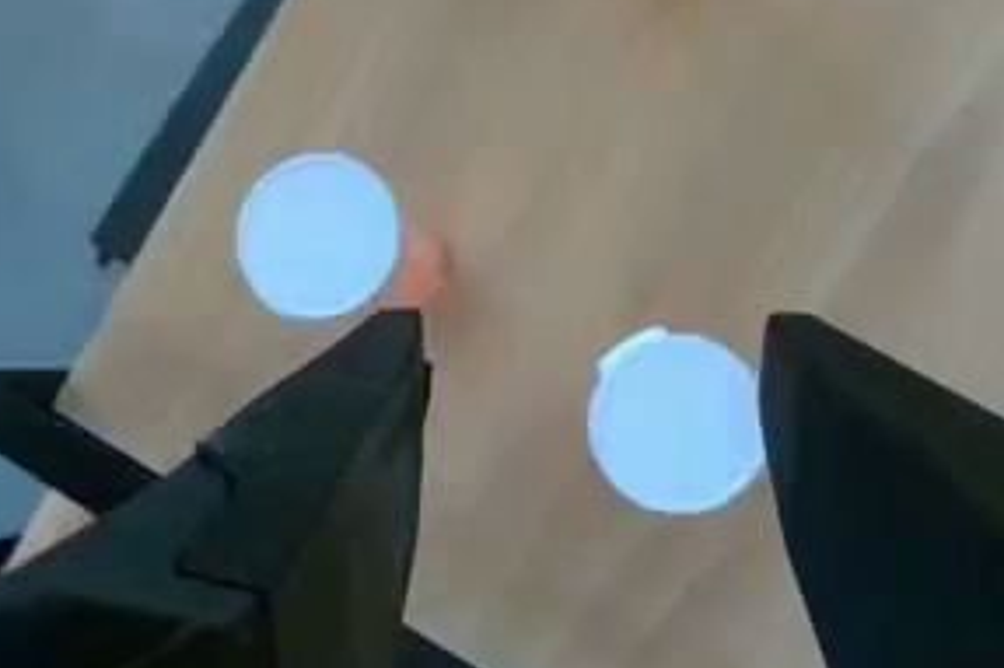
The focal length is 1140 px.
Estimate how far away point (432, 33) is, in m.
0.239
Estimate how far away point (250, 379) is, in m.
0.234
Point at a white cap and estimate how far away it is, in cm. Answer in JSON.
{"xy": [320, 225], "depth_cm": 17.5}
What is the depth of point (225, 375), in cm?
23.4
